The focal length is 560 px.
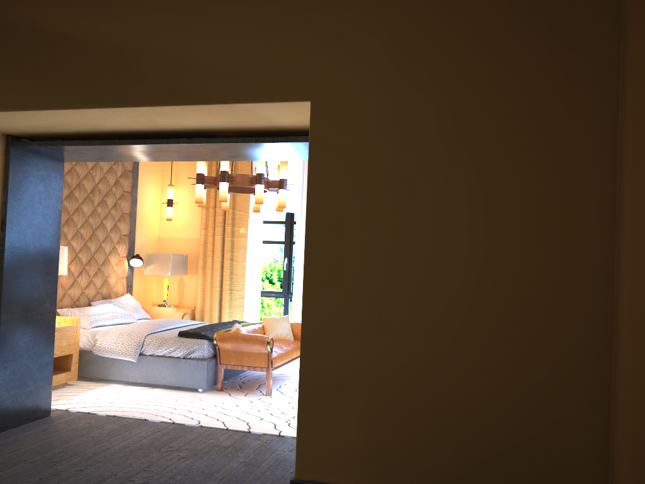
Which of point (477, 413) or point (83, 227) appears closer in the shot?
point (477, 413)

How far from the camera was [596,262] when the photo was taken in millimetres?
2626

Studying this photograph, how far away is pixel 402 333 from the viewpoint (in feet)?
9.29

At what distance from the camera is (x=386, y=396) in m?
2.84

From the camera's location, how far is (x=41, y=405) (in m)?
4.52

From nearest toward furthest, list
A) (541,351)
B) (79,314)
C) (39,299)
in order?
(541,351) < (39,299) < (79,314)

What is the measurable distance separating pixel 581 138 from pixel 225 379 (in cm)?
450

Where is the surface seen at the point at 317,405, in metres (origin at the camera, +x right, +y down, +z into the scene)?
(-0.03, 0.79, 2.92)

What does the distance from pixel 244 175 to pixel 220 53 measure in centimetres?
280

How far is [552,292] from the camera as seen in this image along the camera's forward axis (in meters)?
2.67

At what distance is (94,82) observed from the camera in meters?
3.32

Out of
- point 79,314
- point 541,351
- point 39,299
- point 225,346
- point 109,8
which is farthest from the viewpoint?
point 79,314

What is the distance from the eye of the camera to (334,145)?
9.69 feet

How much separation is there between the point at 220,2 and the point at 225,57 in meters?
0.31

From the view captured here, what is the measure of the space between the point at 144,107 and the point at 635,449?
2.99 meters

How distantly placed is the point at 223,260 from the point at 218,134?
443 cm

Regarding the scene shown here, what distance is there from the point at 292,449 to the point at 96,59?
289 centimetres

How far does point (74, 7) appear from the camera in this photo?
338 centimetres

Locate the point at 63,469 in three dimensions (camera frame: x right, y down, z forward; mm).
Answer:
(-1600, 1336, 3455)

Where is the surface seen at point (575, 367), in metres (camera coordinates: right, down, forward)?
(1.19, 0.53, 2.63)

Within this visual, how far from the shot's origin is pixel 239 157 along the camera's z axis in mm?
4148

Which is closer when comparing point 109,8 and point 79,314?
point 109,8

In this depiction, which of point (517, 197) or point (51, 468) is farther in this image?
point (51, 468)
